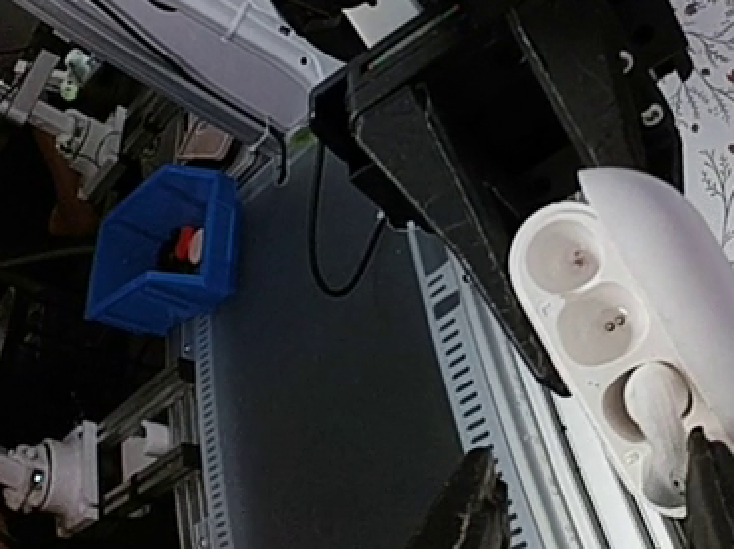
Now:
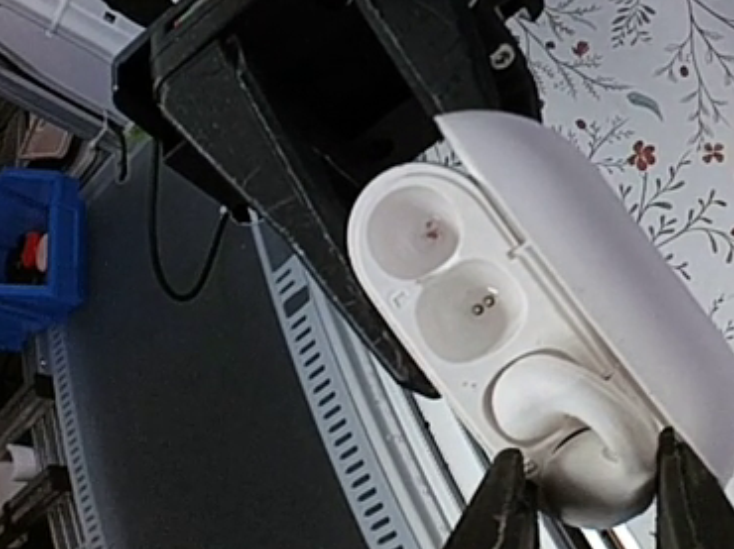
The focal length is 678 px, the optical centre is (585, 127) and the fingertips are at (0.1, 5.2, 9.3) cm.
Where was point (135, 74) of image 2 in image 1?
[332, 105]
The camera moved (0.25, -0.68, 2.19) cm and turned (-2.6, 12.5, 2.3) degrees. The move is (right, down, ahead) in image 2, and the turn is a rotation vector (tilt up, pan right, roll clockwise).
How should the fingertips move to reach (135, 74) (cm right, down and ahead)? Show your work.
Same point in image 1: (332, 105)
Lens distortion: too large to triangulate
Depth by eye ≈ 13.2 cm
Right of the camera ≈ -10.3 cm
Down from the camera ≈ -1.2 cm
Offset = (right, down, depth) - fingertips = (-10.3, -1.2, 13.2) - (0.1, 5.2, 9.3) = (-10.4, -6.4, 3.9) cm
Between the fingers? no
